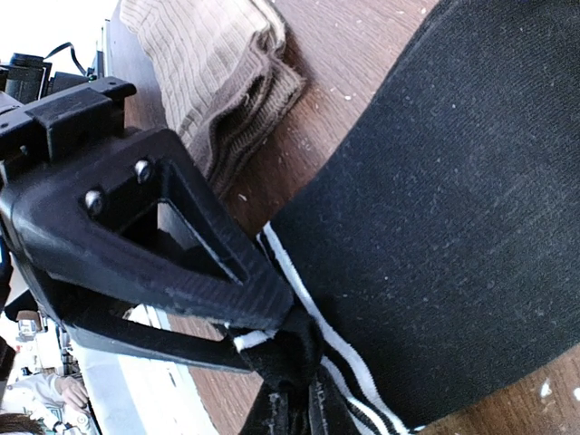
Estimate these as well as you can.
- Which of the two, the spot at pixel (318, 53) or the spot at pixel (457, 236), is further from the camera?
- That would be the spot at pixel (318, 53).
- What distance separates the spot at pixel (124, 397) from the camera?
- About 25.2 cm from the camera.
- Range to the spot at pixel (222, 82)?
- It's about 12.0 cm away.
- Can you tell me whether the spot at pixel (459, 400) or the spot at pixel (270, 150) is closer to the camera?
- The spot at pixel (459, 400) is nearer.
